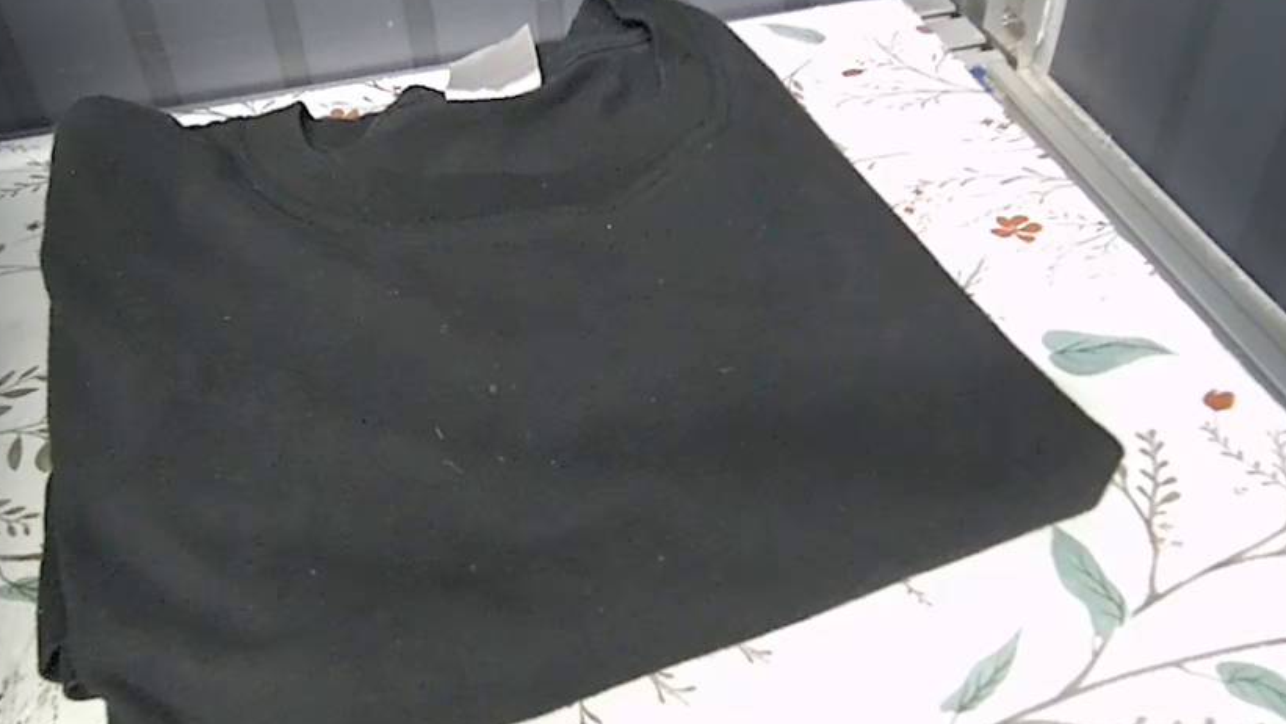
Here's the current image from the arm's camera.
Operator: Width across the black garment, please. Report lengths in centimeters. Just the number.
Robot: 23.8
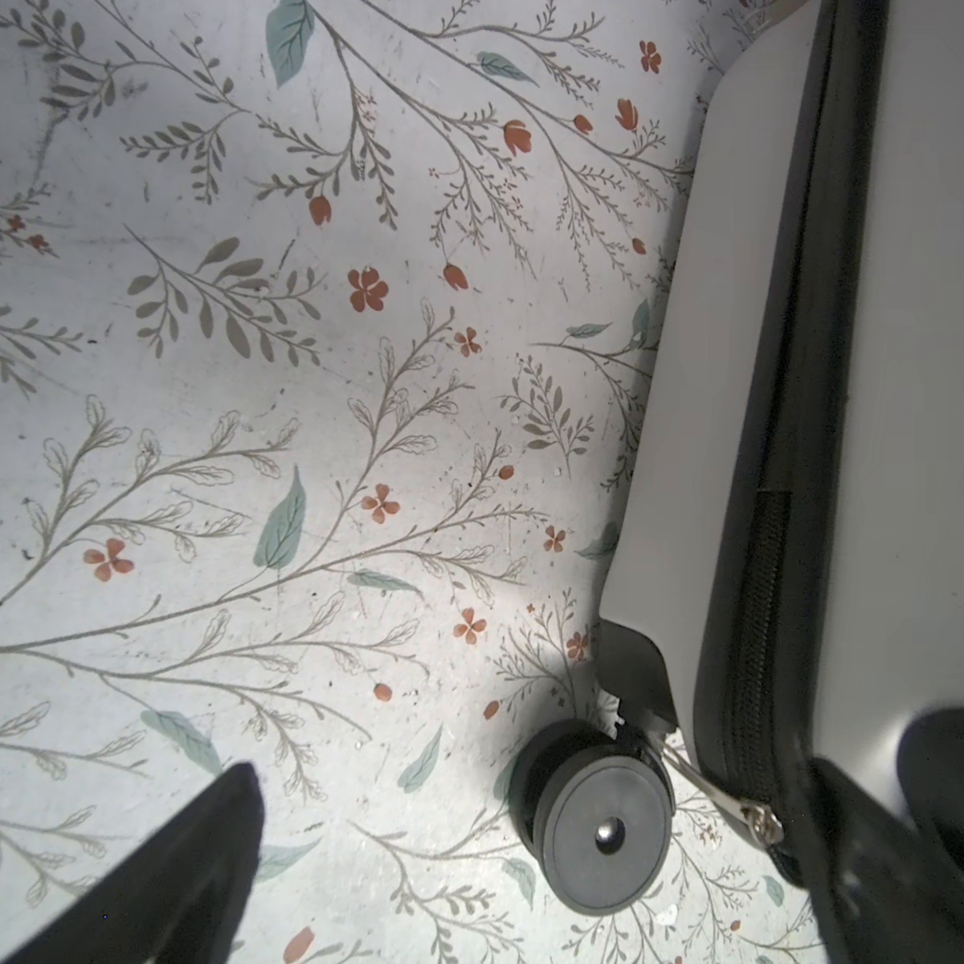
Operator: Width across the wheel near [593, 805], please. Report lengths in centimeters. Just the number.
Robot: 6.1
